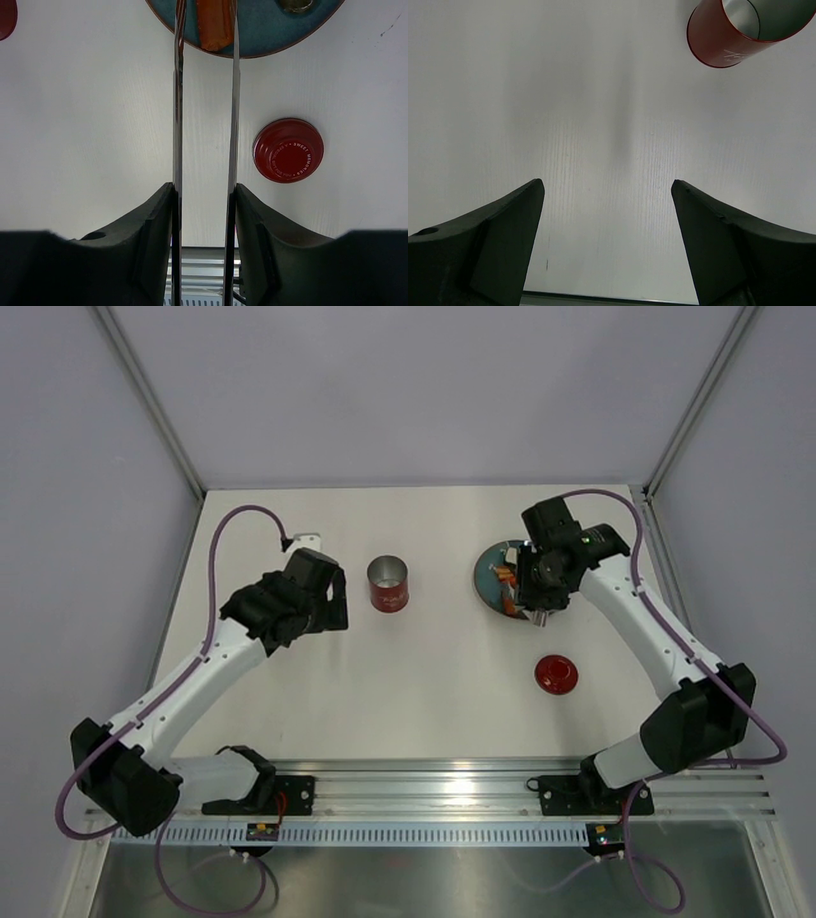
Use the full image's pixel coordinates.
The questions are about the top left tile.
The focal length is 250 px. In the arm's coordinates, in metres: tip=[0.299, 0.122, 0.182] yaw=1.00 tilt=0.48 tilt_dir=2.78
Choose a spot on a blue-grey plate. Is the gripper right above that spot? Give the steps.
Blue-grey plate: pixel (267, 44)
Going straight down, the gripper lands at: (220, 117)
Gap right in the picture ~ 0.047 m
Gap up in the picture ~ 0.082 m
Picture right, in the arm's axes = (cos(yaw), sin(yaw)) = (cos(1.00), sin(1.00)) = (0.540, 0.841)
Picture up, in the arm's axes = (-sin(yaw), cos(yaw)) = (-0.841, 0.540)
Move = gap right * picture right + gap up * picture up = 0.047 * (0.540, 0.841) + 0.082 * (-0.841, 0.540) = (-0.044, 0.084) m
New position = tip + move = (0.299, 0.122) + (-0.044, 0.084) = (0.255, 0.206) m
Distance to move = sqrt((-0.044)**2 + 0.084**2) = 0.095 m
Lined up (within 0.02 m)? 0.095 >= 0.02, so no
